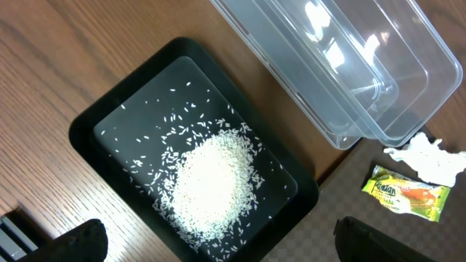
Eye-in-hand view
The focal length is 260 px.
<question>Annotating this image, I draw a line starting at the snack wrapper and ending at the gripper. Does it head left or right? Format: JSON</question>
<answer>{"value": "left"}</answer>
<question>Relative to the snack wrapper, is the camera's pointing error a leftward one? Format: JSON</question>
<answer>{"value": "yes"}</answer>
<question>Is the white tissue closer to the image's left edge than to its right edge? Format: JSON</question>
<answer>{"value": "no"}</answer>
